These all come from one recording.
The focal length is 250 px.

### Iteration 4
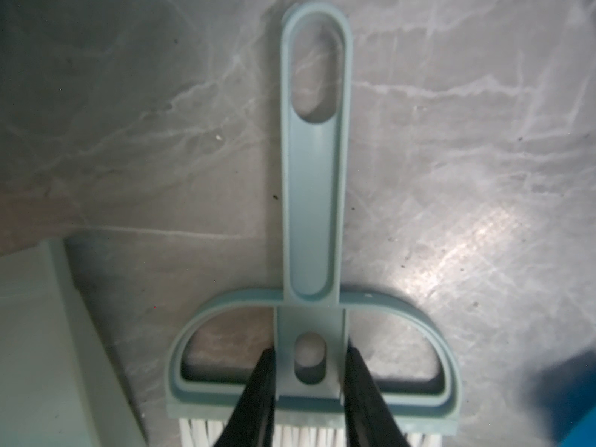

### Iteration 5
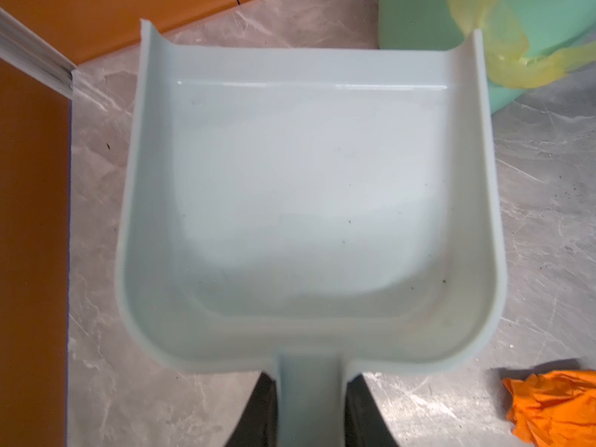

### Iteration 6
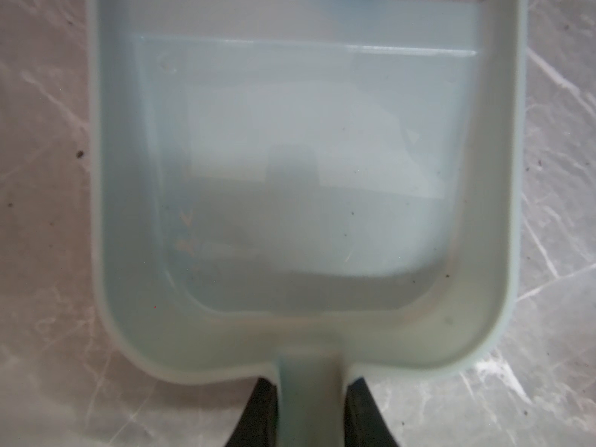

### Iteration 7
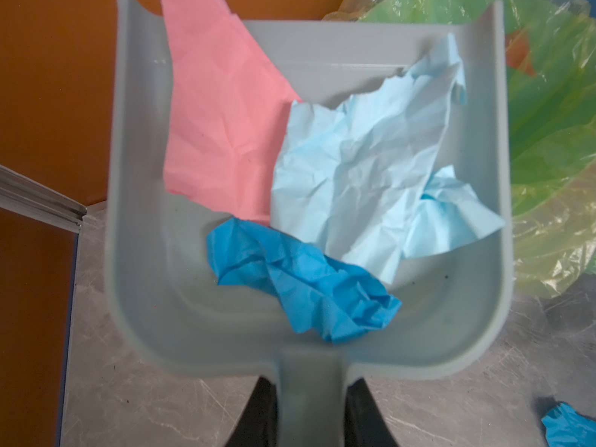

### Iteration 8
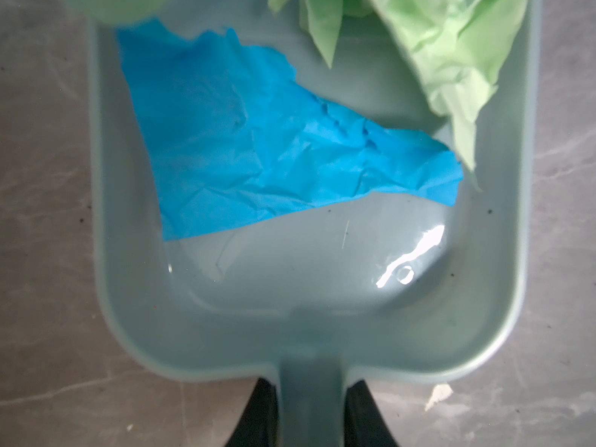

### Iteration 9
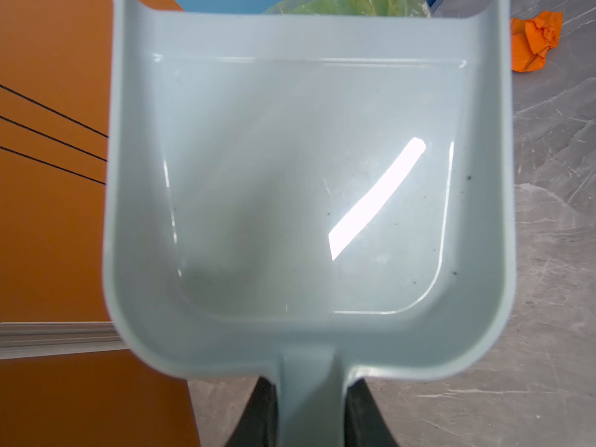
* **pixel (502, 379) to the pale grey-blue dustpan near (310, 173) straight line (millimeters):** 365
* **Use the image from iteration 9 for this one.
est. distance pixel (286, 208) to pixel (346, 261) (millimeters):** 29
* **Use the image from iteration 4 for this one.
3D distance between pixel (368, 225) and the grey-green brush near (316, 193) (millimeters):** 22
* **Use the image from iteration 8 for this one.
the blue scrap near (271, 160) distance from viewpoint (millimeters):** 79
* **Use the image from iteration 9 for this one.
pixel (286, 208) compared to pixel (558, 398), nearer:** pixel (286, 208)
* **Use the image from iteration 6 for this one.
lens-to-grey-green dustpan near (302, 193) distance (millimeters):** 91
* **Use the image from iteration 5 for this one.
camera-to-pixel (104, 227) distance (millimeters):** 385
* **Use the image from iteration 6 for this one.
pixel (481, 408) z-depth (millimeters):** 106
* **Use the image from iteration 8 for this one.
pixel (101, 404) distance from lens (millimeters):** 110
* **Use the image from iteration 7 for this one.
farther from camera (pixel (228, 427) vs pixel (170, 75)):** pixel (228, 427)
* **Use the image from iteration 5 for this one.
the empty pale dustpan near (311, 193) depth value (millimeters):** 102
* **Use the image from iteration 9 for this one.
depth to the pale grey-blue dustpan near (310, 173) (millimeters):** 95
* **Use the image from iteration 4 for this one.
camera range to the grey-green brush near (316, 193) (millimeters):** 75
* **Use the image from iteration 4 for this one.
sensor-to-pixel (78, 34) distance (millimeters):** 77
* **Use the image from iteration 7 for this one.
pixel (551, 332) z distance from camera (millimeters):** 343
